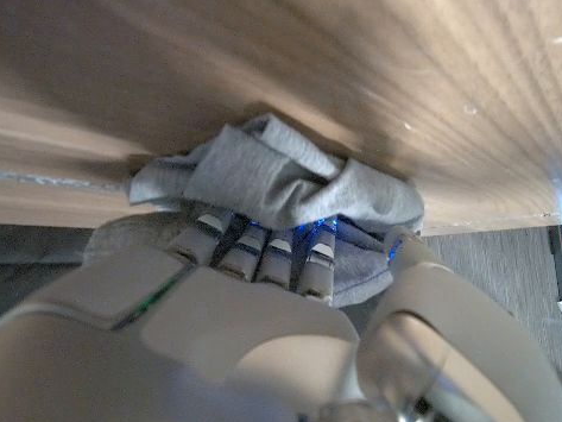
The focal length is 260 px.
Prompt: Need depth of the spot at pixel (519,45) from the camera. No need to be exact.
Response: 7 cm.

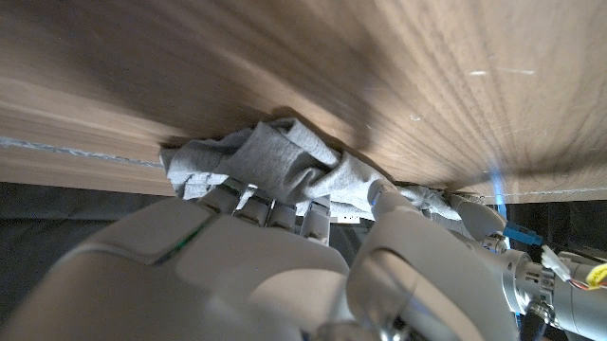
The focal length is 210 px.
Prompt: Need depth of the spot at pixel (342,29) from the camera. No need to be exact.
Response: 6 cm.

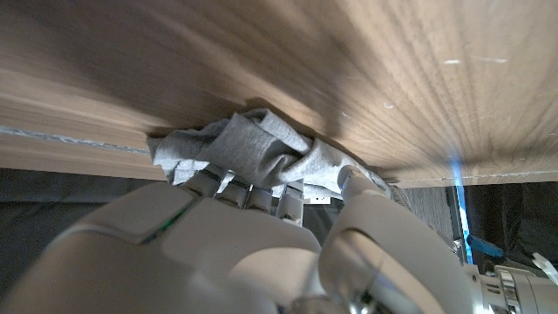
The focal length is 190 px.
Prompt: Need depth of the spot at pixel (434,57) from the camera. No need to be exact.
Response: 7 cm.

